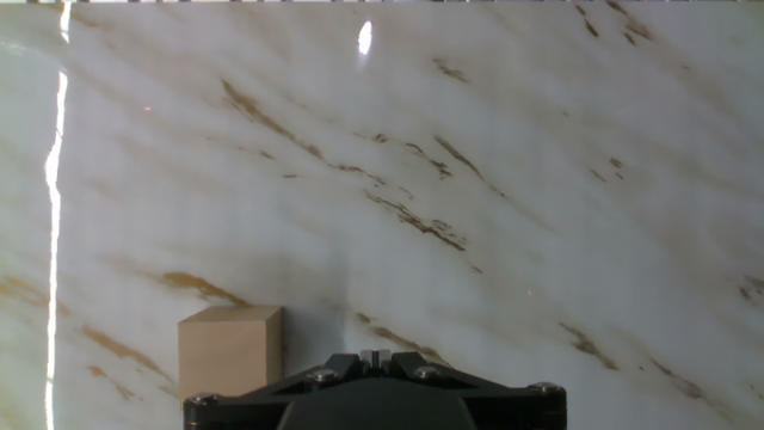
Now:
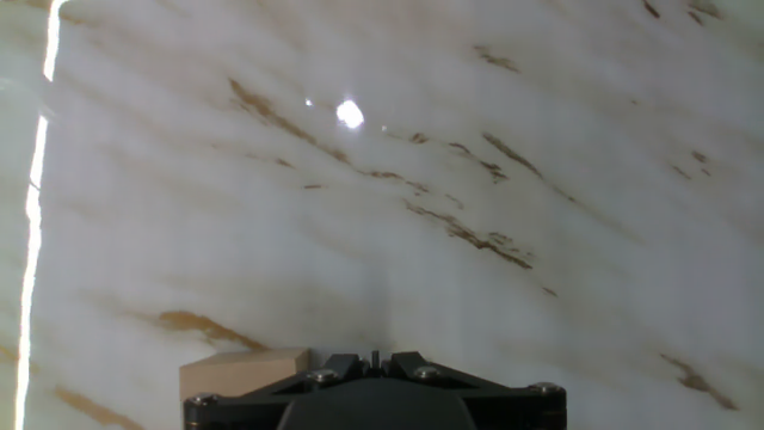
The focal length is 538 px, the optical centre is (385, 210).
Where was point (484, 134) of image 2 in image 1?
[435, 136]
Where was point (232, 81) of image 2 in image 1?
[225, 83]
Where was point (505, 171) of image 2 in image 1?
[450, 169]
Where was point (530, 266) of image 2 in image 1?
[464, 249]
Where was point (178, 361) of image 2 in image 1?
[178, 313]
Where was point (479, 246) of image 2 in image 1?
[423, 231]
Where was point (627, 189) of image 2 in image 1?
[550, 189]
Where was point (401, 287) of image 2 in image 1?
[359, 261]
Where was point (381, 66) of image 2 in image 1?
[351, 72]
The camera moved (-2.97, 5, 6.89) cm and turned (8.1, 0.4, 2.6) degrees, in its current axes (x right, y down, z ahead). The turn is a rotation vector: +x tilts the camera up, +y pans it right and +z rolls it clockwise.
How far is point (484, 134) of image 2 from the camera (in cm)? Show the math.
Match in image 1: (435, 136)
Lens distortion: small
With the camera's turn undone = (435, 136) rotated by (-8.1, -0.4, -2.6) degrees = (429, 210)
Shift in y = 210 - 134 = 76 px
Pixels from centre = 210 - 210 = 0 px
Depth = (focal length × move down - pixels from centre × move ahead) / shift = (538 × 5 - 0 × 6.89) / 76 = (2690 - 0) / 76 = 2690 / 76 = 35.4 cm
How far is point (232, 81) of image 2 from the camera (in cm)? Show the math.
Match in image 1: (225, 83)
Lens distortion: small
With the camera's turn undone = (225, 83) rotated by (-8.1, -0.4, -2.6) degrees = (221, 168)
Shift in y = 168 - 81 = 87 px
Pixels from centre = 168 - 210 = -42 px
Depth = (focal length × move down - pixels from centre × move ahead) / shift = (538 × 5 - (-42) × 6.89) / 87 = (2690 - (-289.38)) / 87 = 2979.38 / 87 = 34.2 cm
